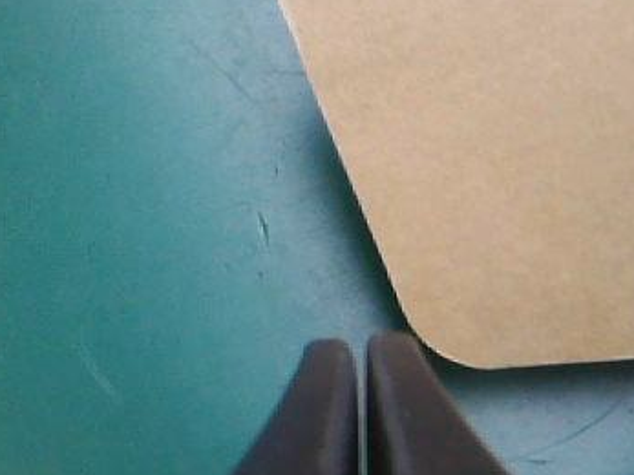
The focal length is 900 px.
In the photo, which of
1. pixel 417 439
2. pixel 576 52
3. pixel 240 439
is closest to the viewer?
pixel 417 439

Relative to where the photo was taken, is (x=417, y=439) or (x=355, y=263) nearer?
(x=417, y=439)

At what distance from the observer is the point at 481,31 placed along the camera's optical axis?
0.169 metres

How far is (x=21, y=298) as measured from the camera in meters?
0.237

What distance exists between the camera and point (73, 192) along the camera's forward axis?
0.245 metres

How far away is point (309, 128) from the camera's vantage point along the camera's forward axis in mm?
248

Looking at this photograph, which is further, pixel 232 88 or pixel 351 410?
pixel 232 88

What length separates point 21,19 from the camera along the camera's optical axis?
0.260 meters

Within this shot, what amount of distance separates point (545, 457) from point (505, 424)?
0.039 ft

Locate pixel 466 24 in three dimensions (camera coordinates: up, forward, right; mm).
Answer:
(41, 170, 29)

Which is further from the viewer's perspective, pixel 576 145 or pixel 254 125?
pixel 254 125

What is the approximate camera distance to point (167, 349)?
23.2cm

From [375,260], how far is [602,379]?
63mm

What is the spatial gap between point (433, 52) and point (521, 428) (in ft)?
0.321

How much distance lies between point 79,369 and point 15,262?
1.34 inches

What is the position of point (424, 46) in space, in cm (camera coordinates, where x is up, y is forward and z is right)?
(3.8, 17.7, 2.2)

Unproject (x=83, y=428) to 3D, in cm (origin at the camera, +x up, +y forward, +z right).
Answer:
(-4.6, 22.7, -5.7)

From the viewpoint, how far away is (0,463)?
22.6cm

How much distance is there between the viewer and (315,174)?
0.798 feet

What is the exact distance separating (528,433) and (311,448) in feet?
0.470

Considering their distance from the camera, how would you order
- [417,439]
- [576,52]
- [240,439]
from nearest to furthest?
[417,439] → [576,52] → [240,439]

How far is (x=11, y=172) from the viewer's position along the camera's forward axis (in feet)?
0.812
